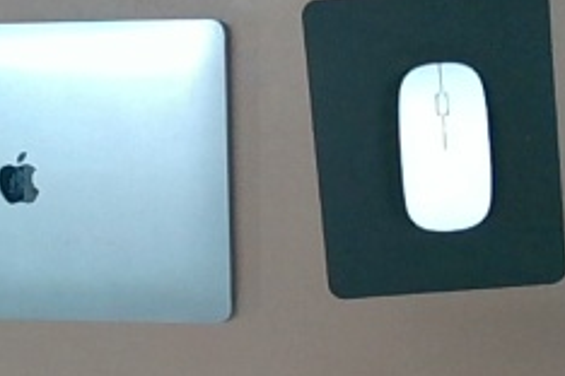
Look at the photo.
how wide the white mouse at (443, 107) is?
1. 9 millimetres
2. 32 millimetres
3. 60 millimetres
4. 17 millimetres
3.
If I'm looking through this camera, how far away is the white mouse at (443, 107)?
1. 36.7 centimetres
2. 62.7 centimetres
2.
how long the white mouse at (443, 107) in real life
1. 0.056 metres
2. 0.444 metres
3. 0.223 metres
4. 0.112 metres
4.
